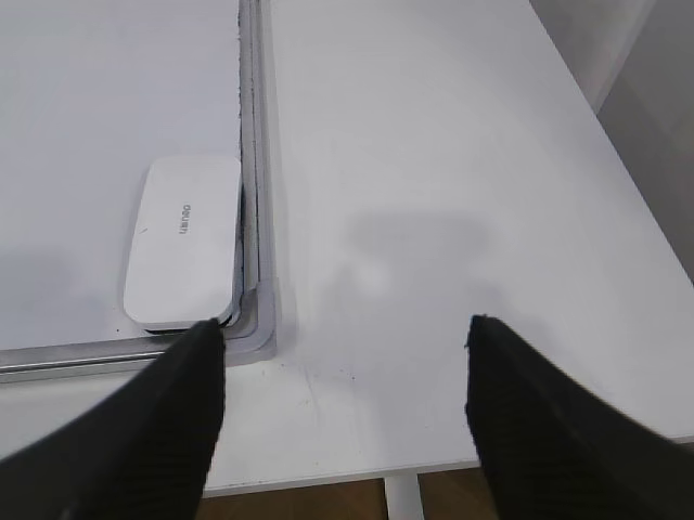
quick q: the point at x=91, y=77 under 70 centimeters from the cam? yes
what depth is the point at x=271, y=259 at 37.0 centimeters.
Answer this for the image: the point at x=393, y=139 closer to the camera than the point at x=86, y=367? no
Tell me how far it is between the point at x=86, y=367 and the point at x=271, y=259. Roughly 13.0 centimeters.
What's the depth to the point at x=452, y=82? 49.5 centimeters.
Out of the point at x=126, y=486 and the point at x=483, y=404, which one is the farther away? The point at x=483, y=404, by depth.
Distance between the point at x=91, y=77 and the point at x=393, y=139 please My estimate is 26.9 centimeters.
